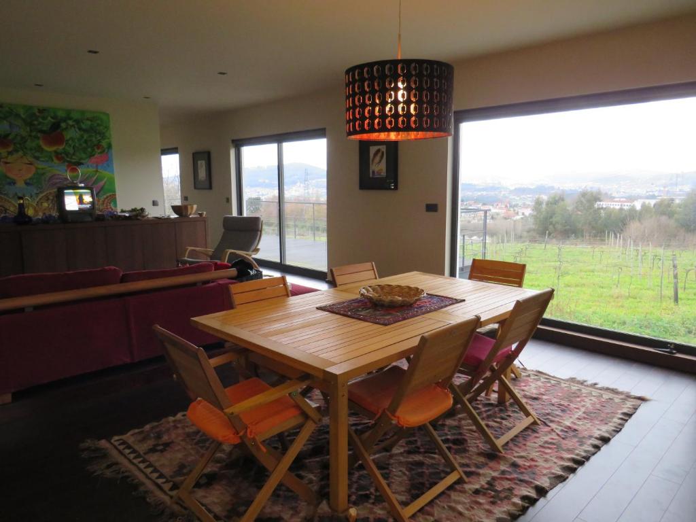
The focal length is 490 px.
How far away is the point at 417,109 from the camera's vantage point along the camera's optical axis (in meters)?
2.20

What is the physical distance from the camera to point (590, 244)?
4.31 m

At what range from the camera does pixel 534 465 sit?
2.41 meters

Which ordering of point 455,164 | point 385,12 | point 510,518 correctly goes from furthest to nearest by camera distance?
1. point 455,164
2. point 385,12
3. point 510,518

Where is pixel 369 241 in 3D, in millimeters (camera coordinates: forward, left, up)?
(6117, -270, 244)

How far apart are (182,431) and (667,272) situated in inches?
150

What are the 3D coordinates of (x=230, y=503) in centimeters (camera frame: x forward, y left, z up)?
(211, 51, -105)

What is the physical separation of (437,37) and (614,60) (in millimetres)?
1428

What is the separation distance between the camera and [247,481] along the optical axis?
2.26m

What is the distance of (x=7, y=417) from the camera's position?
2834mm

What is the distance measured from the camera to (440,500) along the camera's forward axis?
7.02ft

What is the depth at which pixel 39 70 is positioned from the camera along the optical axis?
5.25 m

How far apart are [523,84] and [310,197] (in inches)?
141

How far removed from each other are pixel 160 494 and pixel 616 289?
3.86m

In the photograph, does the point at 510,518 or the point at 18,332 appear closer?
the point at 510,518

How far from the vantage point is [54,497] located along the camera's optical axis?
7.09 feet

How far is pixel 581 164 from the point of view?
4.32 meters

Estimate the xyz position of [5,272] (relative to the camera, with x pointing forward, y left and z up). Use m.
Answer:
(4.84, 3.41, -0.12)

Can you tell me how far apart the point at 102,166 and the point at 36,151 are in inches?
32.8

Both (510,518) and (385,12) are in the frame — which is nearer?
(510,518)

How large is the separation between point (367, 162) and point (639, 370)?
3.62 metres

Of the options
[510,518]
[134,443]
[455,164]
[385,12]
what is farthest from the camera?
[455,164]
